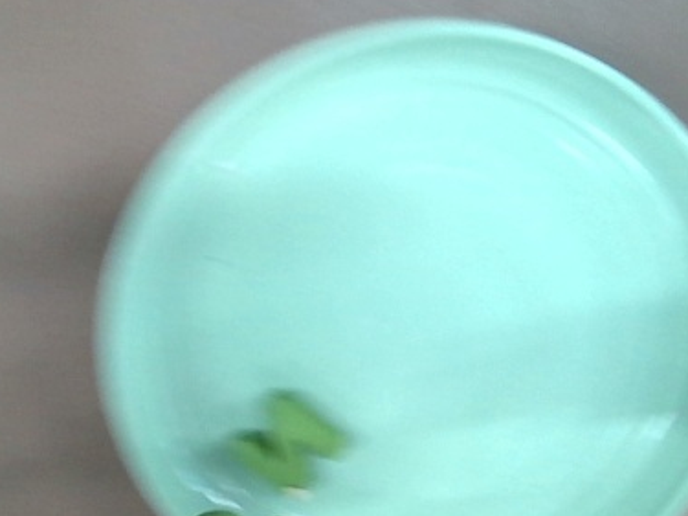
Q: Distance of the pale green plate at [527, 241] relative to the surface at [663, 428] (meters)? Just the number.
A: 0.078
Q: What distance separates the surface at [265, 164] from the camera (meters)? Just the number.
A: 0.227
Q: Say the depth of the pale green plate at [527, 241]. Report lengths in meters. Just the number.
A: 0.237
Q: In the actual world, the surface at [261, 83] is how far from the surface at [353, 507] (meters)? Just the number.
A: 0.150
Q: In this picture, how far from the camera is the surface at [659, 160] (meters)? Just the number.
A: 0.220
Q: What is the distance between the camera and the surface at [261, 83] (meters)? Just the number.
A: 0.203
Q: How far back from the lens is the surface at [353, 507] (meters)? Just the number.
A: 0.251
